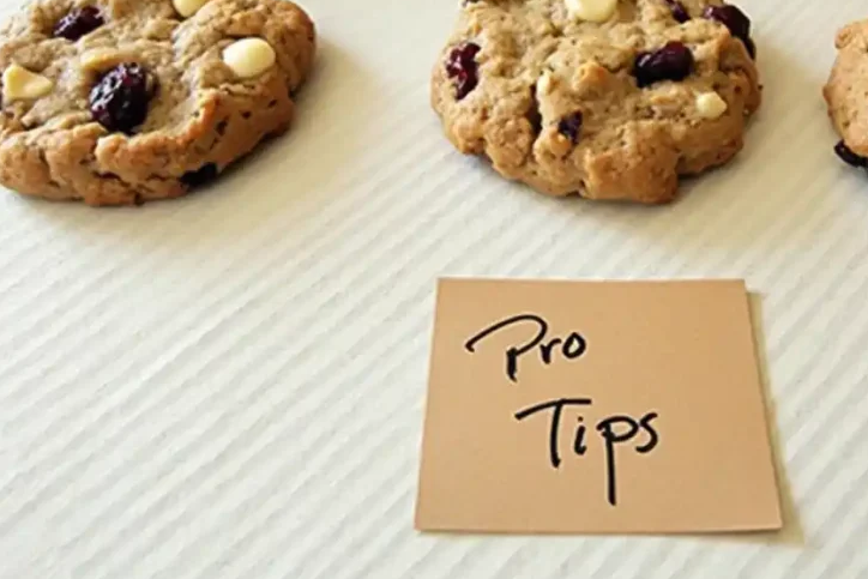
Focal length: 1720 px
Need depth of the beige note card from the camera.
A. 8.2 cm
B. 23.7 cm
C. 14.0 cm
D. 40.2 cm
D
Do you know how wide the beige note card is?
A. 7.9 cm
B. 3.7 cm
A
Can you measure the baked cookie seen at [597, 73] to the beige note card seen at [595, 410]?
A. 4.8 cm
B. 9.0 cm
B
